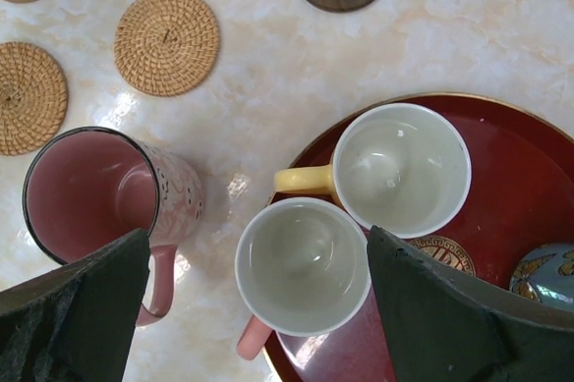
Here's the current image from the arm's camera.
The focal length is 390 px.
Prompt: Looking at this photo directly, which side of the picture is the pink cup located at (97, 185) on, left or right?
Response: left

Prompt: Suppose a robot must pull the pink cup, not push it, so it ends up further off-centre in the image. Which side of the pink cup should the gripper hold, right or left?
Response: left

